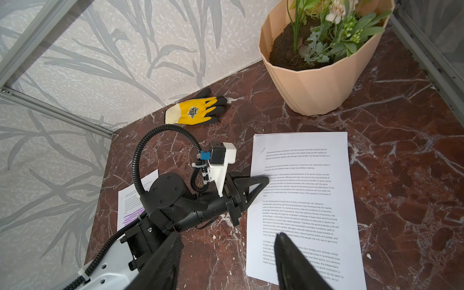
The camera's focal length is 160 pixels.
claw tip to the peach plant pot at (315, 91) distance: 29.7 centimetres
